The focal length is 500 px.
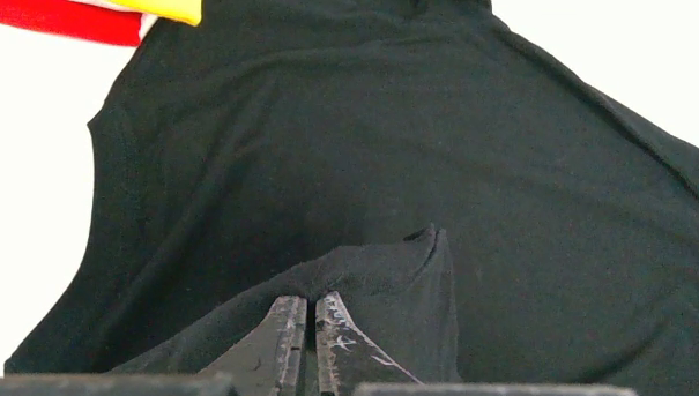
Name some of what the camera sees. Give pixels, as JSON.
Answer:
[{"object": "black cloth", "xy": [379, 269]}]

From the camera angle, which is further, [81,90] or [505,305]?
[505,305]

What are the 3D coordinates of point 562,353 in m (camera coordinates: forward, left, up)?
(0.376, -0.160, -0.118)

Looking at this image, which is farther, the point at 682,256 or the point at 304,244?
the point at 682,256

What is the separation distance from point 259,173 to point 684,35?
45.7 centimetres

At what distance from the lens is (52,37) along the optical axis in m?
0.306

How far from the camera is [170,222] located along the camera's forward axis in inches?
11.84

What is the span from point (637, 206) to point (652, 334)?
0.108m

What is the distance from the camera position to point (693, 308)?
433mm

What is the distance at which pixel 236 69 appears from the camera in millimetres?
340

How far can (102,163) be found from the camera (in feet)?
0.972

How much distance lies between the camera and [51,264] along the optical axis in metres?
0.274

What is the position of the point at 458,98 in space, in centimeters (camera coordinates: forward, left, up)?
(40.1, -8.4, 7.7)

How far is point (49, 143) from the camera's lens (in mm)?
291

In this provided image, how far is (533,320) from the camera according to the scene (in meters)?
0.375

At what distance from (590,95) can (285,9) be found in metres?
0.268

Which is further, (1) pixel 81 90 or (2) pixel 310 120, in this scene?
(2) pixel 310 120

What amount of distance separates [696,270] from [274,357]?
0.477m
